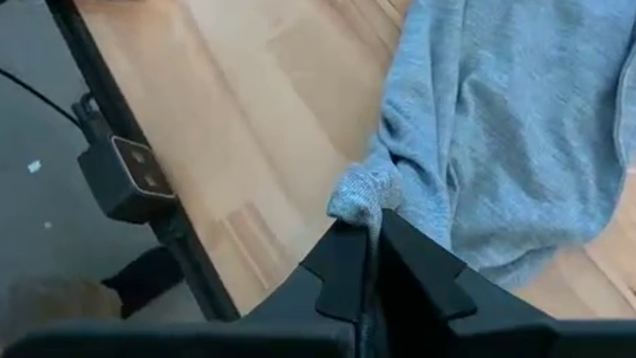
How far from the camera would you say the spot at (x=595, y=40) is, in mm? 272 mm
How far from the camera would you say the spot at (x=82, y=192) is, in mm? 1269 mm
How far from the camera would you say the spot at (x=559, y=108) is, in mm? 270 mm
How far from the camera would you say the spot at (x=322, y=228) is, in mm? 295 mm
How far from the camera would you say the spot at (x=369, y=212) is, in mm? 94 mm
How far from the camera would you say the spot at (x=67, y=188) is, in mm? 1281 mm
